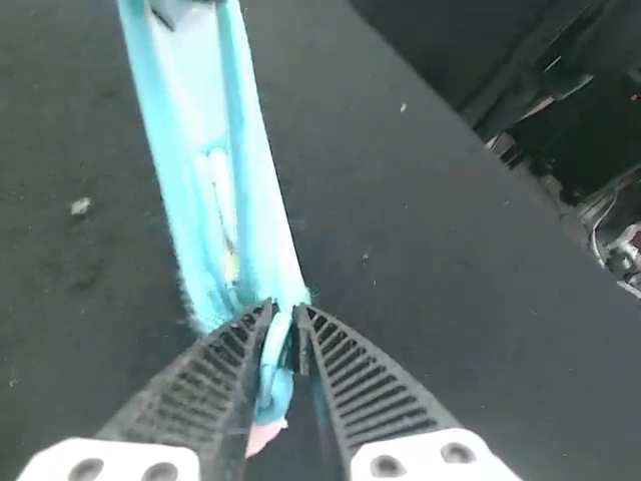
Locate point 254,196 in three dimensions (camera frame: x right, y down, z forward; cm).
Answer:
(-1.9, -1.3, 14.9)

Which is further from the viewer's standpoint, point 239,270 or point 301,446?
point 301,446

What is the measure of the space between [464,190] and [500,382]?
0.158 meters

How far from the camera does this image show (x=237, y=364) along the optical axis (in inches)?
4.20

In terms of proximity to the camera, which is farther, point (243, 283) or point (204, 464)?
point (243, 283)

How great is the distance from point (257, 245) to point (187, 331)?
0.148 metres

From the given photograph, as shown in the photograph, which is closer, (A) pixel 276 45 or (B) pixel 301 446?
(B) pixel 301 446

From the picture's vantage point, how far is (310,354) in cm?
11.6

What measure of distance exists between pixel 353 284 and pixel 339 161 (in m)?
0.102

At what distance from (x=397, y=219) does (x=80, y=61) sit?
26.0 cm

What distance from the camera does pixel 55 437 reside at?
0.233 metres

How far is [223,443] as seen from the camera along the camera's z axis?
0.085 m

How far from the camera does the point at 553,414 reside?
33.0 centimetres

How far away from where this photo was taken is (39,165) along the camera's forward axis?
11.28 inches

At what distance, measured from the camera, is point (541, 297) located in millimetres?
370

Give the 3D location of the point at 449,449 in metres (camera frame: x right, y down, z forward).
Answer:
(0.023, 0.036, 0.078)

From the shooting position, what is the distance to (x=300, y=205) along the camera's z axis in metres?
0.333

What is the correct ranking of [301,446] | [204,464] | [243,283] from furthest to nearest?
[301,446] > [243,283] > [204,464]

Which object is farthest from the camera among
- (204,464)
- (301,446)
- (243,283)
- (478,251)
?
(478,251)

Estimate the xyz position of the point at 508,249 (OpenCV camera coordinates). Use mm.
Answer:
(163, 10, 380)

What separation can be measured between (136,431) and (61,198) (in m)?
0.242

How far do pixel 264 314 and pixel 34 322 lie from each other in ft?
0.618

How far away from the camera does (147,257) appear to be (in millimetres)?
284
